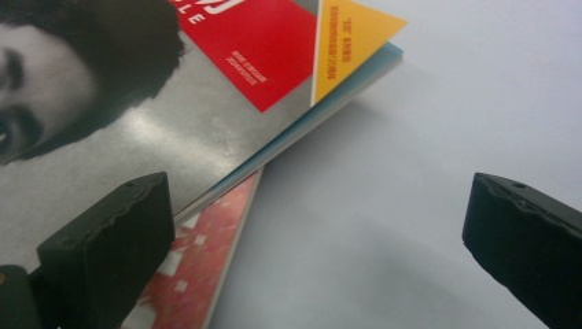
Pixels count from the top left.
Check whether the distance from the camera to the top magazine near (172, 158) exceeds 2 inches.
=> yes
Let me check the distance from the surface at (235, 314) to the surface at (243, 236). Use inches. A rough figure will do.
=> My estimate is 1 inch.
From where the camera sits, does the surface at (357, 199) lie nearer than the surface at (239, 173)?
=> no
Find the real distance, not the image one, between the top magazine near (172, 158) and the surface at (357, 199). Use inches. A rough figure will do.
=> About 3 inches.
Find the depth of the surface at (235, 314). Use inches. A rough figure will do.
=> Approximately 4 inches.
